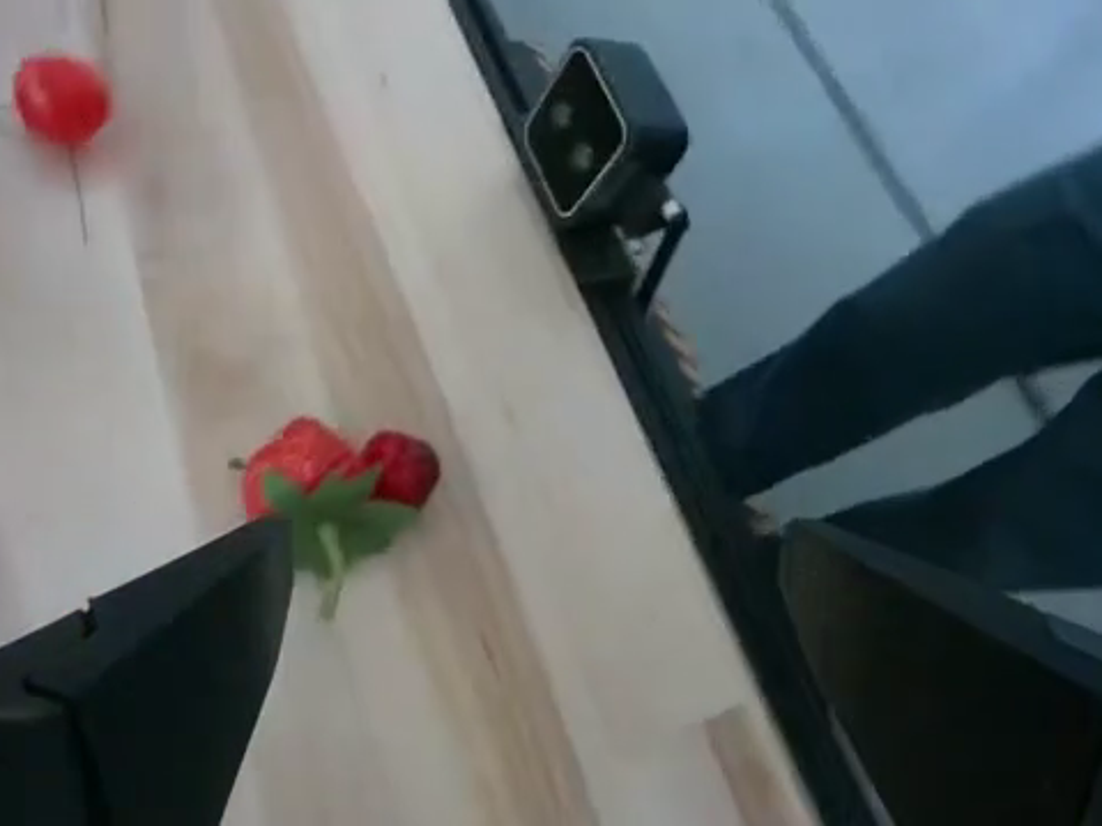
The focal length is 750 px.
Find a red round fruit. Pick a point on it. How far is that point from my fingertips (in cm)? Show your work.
Where the fingertips would meet: pixel (542, 549), depth ≈ 11.0 cm
Red round fruit: pixel (60, 88), depth ≈ 21.1 cm
Ahead = object depth - fingertip depth = 21.1 - 11.0 = 10.1 cm
Right of the fingertips ≈ -12.8 cm
Down from the fingertips ≈ -11.4 cm
Distance = √(ahead² + right² + down²) = √(10.1² + (-12.8)² + (-11.4)²) = 19.9 cm
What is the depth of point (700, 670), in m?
0.218
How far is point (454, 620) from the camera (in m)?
0.201
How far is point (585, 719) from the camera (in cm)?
20.2
